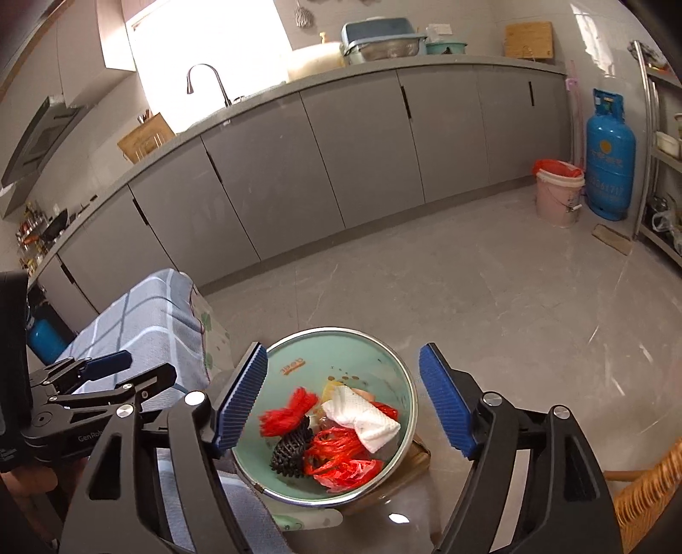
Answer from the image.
Q: Which is further into the scene, the point at <512, 431> or the point at <247, 419>?
A: The point at <247, 419>
Q: Which is further into the scene, the point at <208, 192> or the point at <441, 201>?
A: The point at <441, 201>
Q: Which is further into the scene, the point at <471, 235> or the point at <329, 236>?
A: The point at <329, 236>
Q: How far is the point at <318, 307> from me, looking through this camera (centimetres)?
A: 97.6 cm
